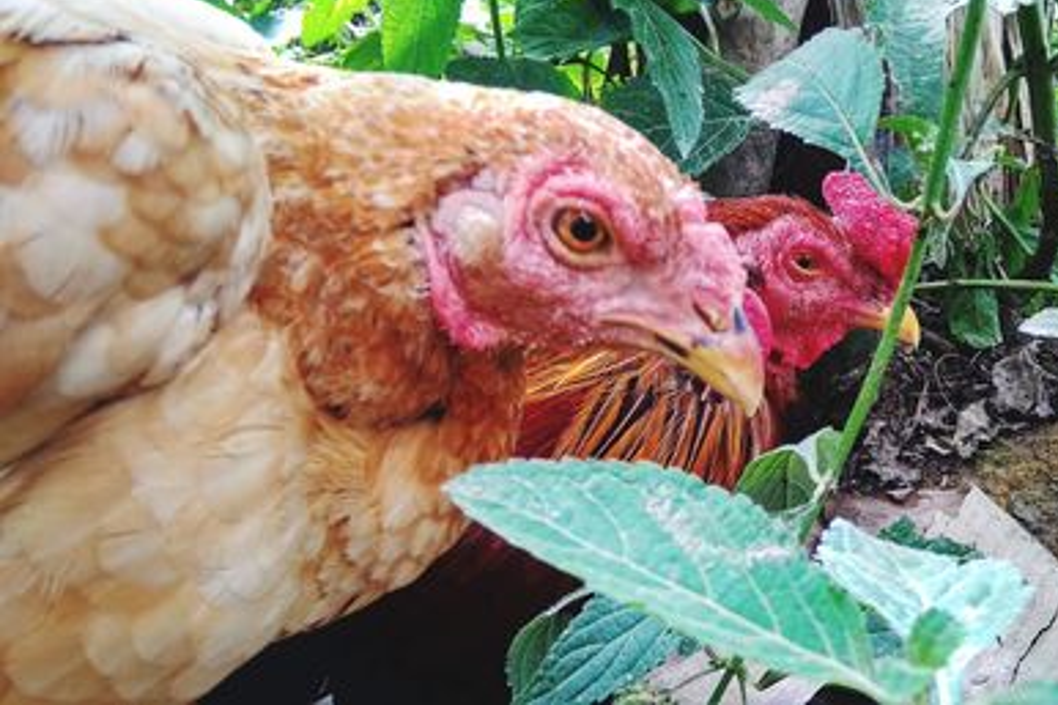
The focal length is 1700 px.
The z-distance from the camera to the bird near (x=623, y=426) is 0.64 m.
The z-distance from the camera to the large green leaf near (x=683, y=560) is 0.32 m.
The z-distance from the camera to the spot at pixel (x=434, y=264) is 0.46 m.
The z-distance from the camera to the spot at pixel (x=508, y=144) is 0.46 m.
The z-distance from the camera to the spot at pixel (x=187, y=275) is 0.43 m.
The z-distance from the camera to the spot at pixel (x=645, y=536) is 0.32 m.
